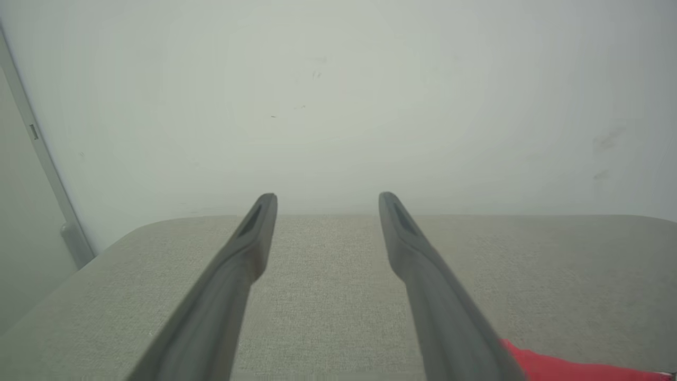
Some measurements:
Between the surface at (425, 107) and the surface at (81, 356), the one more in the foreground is the surface at (81, 356).
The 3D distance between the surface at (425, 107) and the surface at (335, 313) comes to 19.5 inches.
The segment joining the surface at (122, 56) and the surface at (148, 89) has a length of 3.4 inches.
